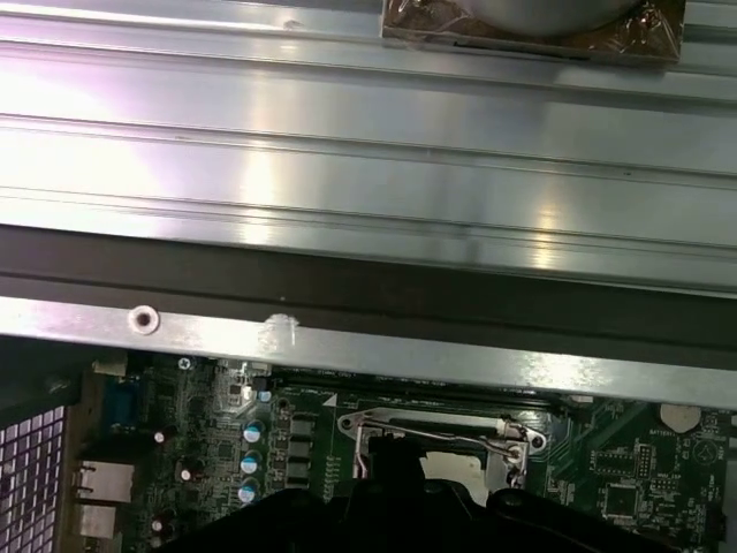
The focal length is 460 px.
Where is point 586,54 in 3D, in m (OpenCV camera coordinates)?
(0.120, -0.125, 0.247)

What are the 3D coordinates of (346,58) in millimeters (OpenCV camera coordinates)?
(-12, -125, 252)

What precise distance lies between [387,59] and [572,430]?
221 millimetres

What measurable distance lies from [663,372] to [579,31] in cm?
23.1

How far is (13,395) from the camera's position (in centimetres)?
14.0

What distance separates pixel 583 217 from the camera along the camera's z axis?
25.6 centimetres

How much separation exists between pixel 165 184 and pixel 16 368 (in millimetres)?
147

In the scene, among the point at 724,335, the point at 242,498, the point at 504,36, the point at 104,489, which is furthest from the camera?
the point at 504,36

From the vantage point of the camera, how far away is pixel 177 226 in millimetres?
256

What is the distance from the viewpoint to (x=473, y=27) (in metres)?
0.244

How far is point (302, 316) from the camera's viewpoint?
77mm

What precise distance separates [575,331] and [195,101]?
0.246 meters

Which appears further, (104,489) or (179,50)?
(179,50)

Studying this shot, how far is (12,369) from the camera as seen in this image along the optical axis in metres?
0.130

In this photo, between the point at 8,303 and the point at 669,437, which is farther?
the point at 669,437

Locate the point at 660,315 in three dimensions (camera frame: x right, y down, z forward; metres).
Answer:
(0.049, 0.006, 0.076)

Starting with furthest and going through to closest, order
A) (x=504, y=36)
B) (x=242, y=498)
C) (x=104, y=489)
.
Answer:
(x=504, y=36) > (x=242, y=498) > (x=104, y=489)

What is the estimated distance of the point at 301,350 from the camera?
77 mm

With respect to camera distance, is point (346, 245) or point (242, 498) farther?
point (346, 245)

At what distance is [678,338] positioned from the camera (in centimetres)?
7.6

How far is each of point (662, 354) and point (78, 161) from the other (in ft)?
0.941

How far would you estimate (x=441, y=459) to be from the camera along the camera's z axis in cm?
22.0

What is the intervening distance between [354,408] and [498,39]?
8.27 inches
